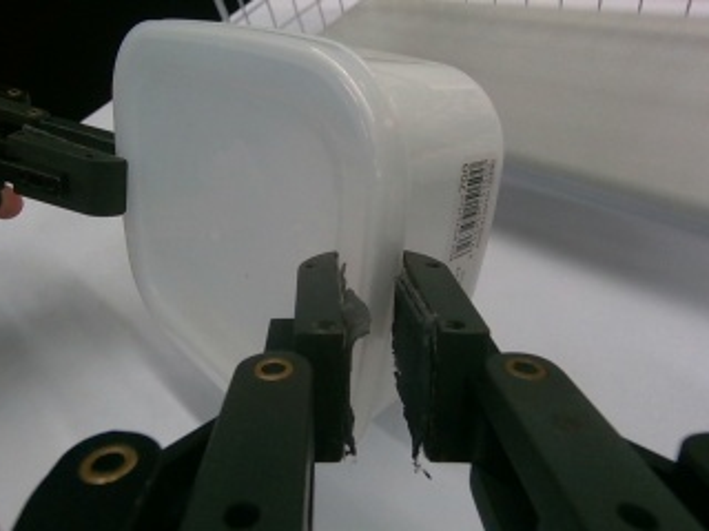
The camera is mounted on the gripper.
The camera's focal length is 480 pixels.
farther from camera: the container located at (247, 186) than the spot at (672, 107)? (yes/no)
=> no
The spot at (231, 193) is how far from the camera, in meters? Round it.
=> roughly 0.15 m
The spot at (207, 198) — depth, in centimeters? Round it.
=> roughly 16 cm
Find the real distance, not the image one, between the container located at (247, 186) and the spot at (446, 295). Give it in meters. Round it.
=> roughly 0.08 m
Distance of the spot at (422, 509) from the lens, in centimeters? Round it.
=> roughly 18 cm
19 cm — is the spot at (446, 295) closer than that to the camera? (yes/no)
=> yes
